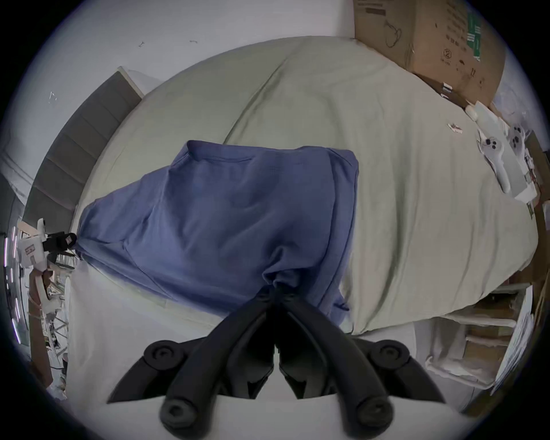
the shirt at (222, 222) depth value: 145 mm
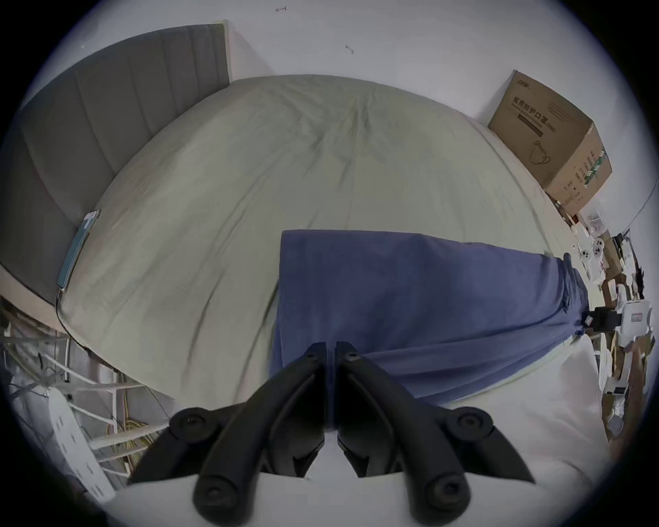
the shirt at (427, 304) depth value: 161 mm
